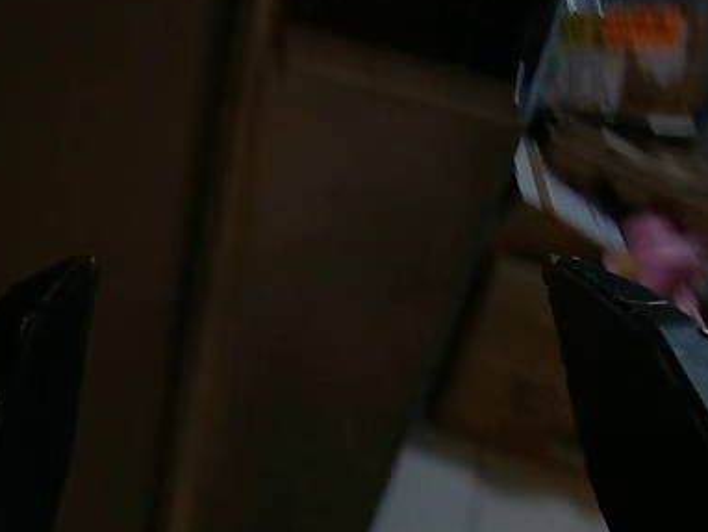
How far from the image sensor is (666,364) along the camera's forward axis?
0.09 m

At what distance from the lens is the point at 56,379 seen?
0.09m

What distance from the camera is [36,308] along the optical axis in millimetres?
86

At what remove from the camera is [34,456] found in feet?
0.27

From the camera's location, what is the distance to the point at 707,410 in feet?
0.26
